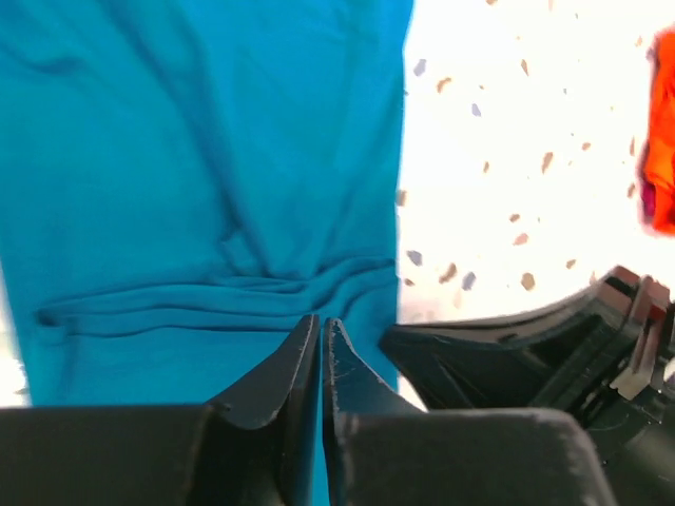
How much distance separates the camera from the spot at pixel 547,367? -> 159 millimetres
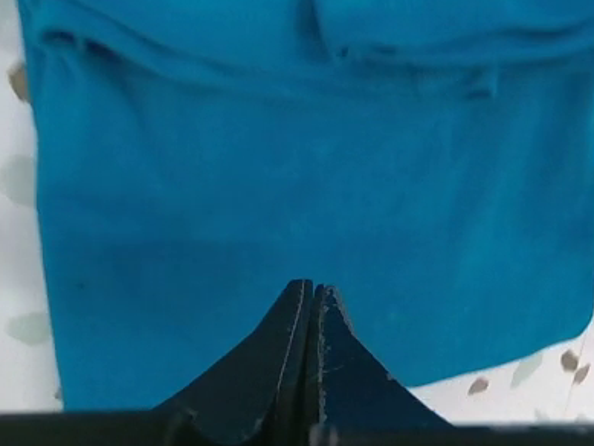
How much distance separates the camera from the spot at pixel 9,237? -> 179 millimetres
